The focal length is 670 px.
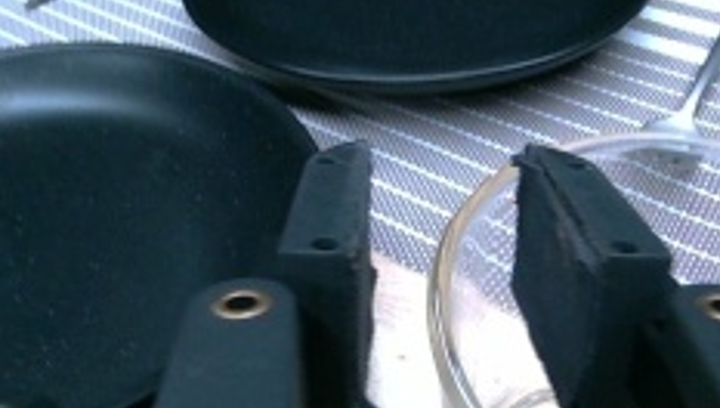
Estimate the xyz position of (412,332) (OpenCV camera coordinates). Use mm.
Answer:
(15, 36, 191)

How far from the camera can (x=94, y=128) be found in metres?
0.24

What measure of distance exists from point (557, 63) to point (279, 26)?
123mm

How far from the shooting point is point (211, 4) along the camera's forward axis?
11.29 inches

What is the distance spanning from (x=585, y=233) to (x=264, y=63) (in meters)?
0.19

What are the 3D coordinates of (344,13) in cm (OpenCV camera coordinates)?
(-0.6, -8.5, 29.8)

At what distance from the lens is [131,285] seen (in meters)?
0.19

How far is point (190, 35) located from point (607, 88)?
0.19 meters

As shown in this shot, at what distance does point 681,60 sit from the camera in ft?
0.88

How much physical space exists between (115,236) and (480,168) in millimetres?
121

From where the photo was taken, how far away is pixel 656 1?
300 mm

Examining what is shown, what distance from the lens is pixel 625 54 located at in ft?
0.90

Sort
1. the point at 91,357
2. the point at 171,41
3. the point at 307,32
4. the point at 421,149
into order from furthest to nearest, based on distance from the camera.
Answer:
1. the point at 171,41
2. the point at 307,32
3. the point at 421,149
4. the point at 91,357

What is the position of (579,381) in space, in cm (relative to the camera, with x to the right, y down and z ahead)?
(2.6, 2.1, 7.8)

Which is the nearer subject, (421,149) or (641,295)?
(641,295)

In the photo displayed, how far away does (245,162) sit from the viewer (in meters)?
0.21

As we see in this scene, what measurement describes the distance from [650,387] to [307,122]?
20.3 cm

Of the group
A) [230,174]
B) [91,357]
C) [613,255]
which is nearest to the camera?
[613,255]

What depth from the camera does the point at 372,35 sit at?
282 millimetres

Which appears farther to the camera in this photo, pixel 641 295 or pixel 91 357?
pixel 91 357

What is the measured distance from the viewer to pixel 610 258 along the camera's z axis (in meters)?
0.07
